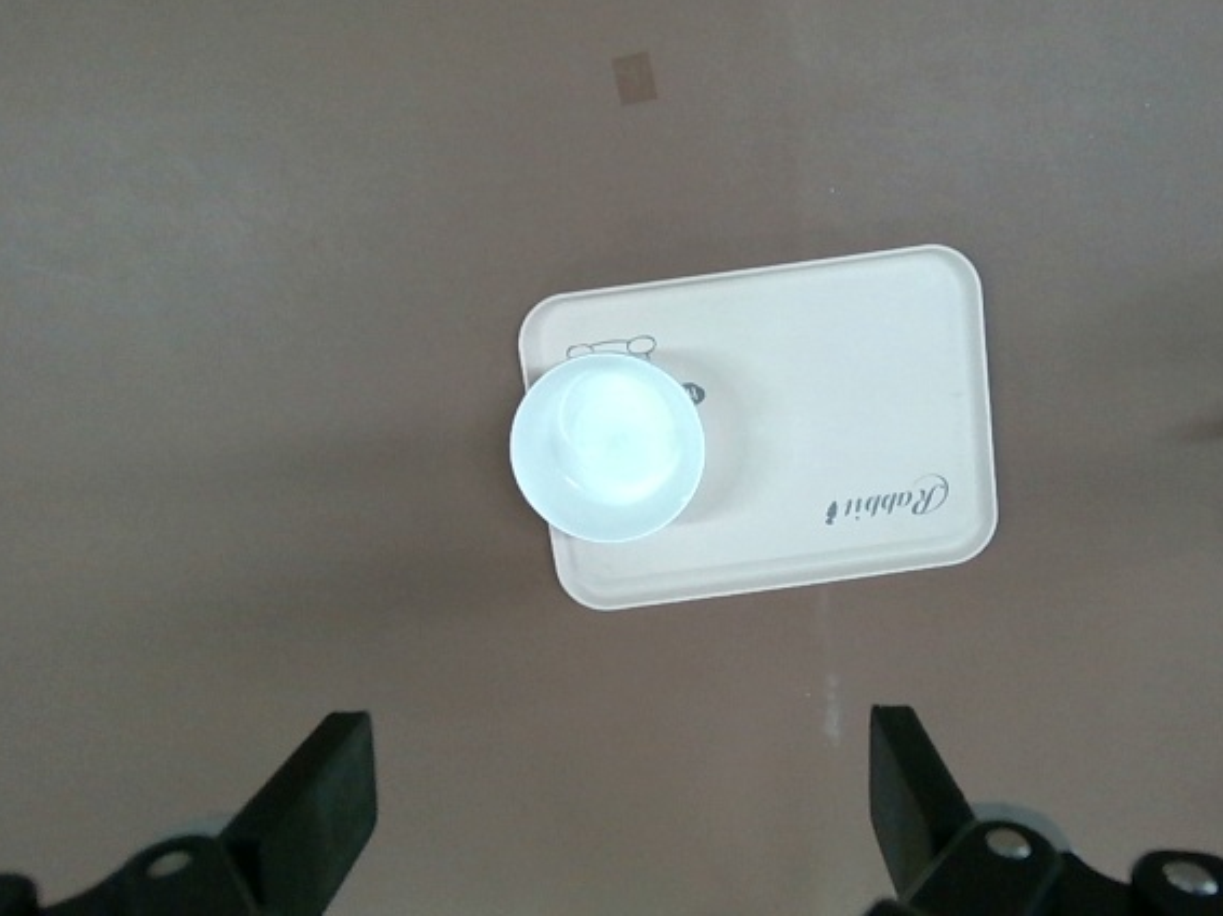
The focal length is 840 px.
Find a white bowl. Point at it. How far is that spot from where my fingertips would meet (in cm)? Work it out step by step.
Where the fingertips would meet: at (626, 723), depth ≈ 16.4 cm
White bowl: at (608, 441), depth ≈ 55.4 cm
Forward = object depth - fingertip depth = 55.4 - 16.4 = 39.0 cm
Right of the fingertips ≈ -3.6 cm
Down from the fingertips ≈ -3.9 cm
Distance = sqrt(forward^2 + right^2 + down^2) = sqrt(39.0^2 + (-3.6)^2 + (-3.9)^2) = 39.4 cm
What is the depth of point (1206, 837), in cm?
62.4
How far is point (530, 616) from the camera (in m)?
0.592
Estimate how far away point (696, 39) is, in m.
0.529
